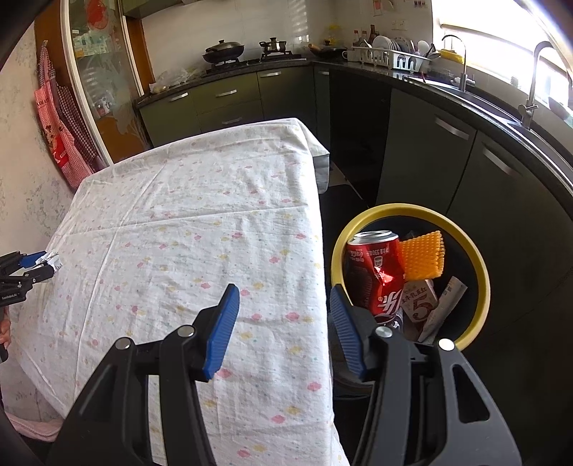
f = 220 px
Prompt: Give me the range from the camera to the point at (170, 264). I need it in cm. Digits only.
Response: 22.2

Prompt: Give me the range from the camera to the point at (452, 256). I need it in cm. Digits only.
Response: 27.0

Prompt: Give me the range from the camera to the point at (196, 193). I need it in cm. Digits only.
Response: 30.3

